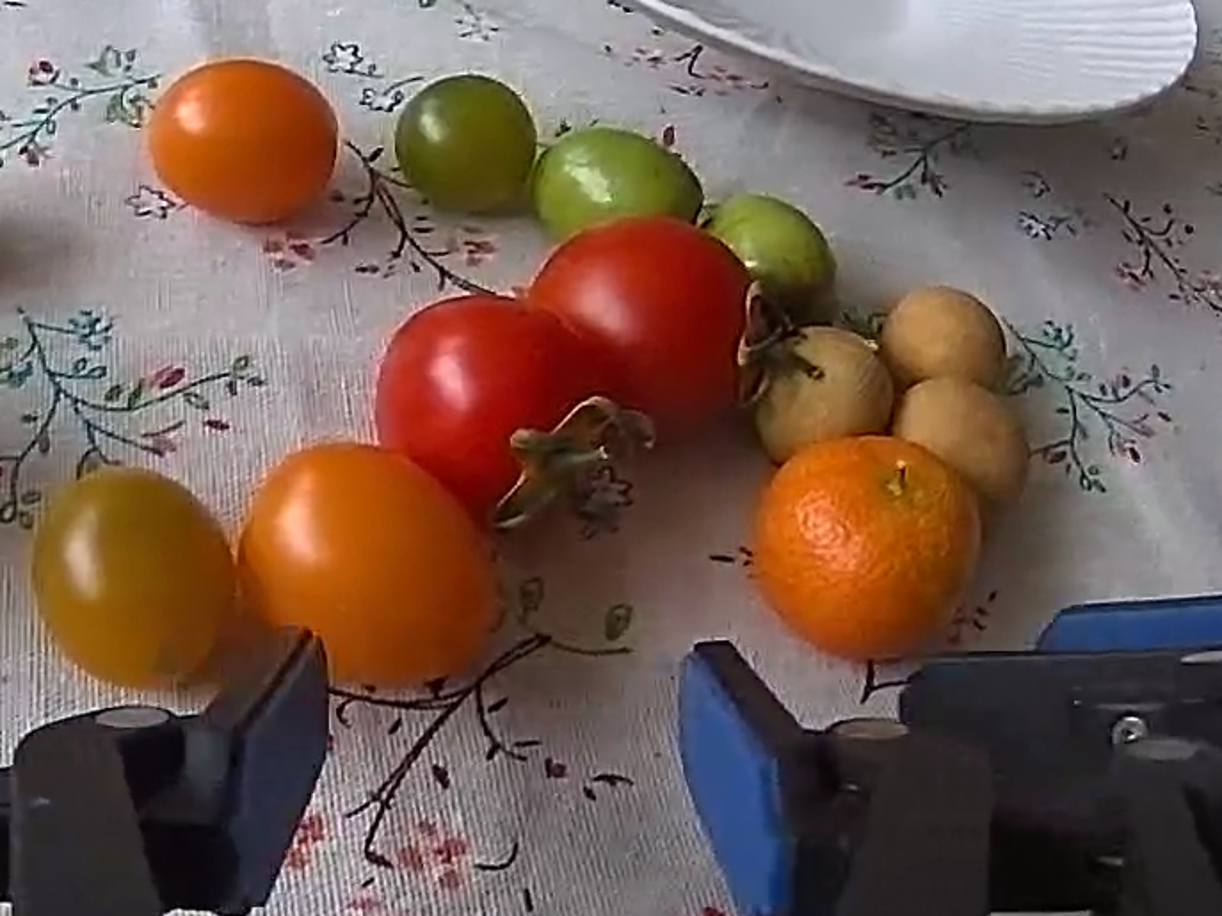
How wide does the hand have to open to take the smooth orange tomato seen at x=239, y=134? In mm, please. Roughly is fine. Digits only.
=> 35
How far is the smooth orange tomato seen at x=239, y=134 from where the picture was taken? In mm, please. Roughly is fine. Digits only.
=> 236
